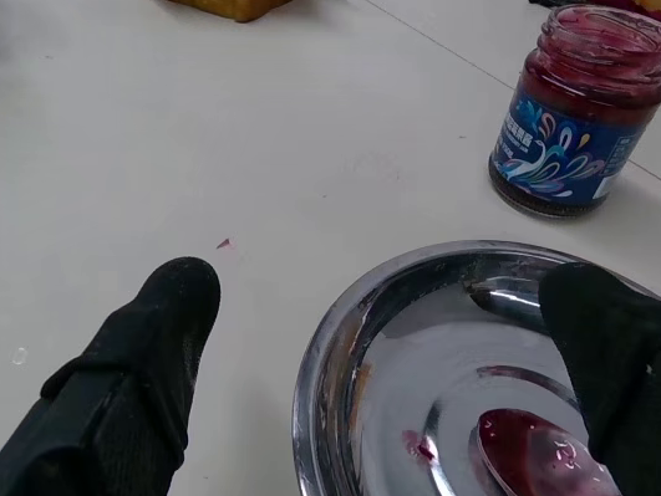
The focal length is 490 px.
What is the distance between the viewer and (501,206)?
0.778 ft

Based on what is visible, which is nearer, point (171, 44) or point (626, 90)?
point (626, 90)

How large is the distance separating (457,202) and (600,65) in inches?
3.22

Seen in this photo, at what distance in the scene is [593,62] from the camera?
0.188 m

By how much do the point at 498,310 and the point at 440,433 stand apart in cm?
5.5

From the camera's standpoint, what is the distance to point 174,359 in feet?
0.255

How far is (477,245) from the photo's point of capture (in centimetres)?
18.2

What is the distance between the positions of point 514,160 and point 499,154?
1.2cm

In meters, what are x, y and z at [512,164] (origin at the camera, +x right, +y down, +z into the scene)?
(0.085, -0.039, 0.228)

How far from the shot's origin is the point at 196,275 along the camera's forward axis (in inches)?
3.67

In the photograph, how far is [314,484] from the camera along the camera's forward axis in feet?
0.379

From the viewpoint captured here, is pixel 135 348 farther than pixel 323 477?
No

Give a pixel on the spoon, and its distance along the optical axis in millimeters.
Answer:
(549, 468), 142 millimeters

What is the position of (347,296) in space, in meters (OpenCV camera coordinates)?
(0.006, 0.016, 0.161)

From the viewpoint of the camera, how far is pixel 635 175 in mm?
264

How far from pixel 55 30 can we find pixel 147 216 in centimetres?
22.1

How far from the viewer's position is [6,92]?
0.275m

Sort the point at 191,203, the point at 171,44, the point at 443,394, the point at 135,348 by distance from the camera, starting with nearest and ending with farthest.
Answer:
1. the point at 135,348
2. the point at 443,394
3. the point at 191,203
4. the point at 171,44
